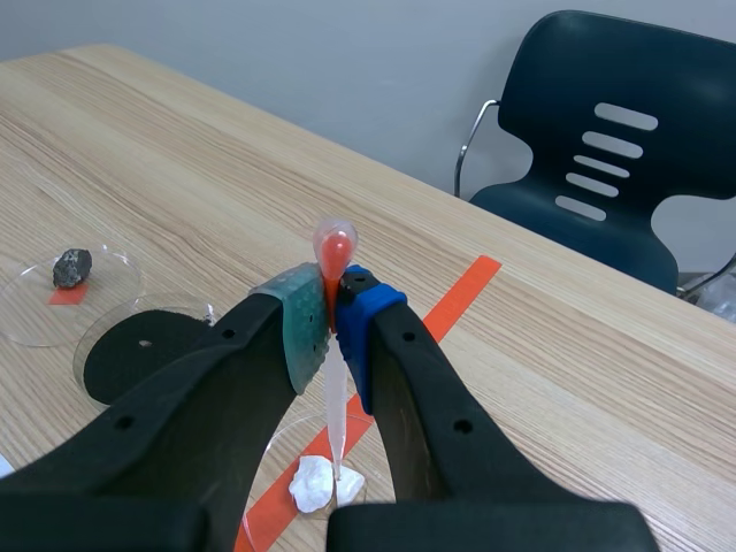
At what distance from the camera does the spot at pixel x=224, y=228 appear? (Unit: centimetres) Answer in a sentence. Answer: The spot at pixel x=224, y=228 has a depth from the camera of 38.2 centimetres.
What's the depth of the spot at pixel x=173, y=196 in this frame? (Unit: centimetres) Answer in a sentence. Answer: The range from the camera to the spot at pixel x=173, y=196 is 40.8 centimetres.
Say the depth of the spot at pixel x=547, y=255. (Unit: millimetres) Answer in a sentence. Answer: The spot at pixel x=547, y=255 sits 397 millimetres from the camera.
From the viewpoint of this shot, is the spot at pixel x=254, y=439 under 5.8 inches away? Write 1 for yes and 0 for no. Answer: 1
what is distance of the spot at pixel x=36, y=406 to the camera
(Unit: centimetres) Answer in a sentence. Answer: Looking through the camera, the spot at pixel x=36, y=406 is about 25.4 centimetres away.
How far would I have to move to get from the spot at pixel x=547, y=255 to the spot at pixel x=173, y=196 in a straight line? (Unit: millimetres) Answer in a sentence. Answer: The spot at pixel x=173, y=196 lies at a distance from the spot at pixel x=547, y=255 of about 341 millimetres.
